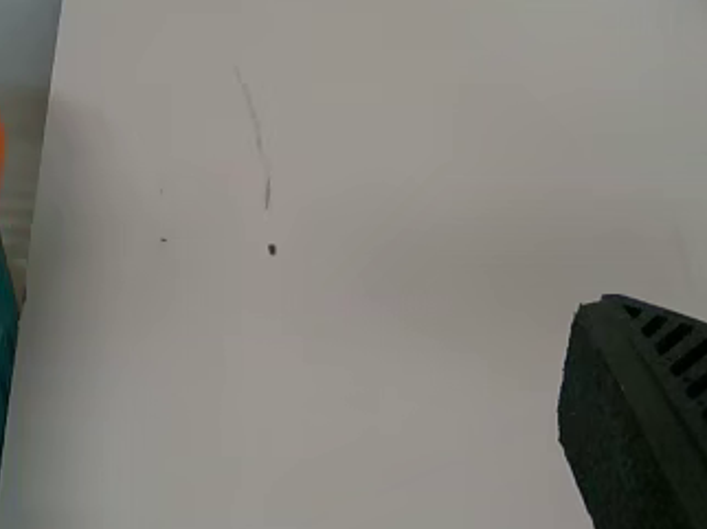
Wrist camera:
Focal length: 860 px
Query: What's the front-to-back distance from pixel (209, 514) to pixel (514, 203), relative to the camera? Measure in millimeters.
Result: 94
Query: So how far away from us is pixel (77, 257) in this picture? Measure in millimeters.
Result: 434
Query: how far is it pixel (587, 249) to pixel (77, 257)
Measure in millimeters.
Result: 269
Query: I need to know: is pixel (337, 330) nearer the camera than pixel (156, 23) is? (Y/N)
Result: Y.
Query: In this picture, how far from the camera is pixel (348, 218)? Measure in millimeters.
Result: 462
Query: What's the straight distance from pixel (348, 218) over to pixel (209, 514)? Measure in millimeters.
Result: 169
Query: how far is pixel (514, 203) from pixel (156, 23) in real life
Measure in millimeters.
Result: 239
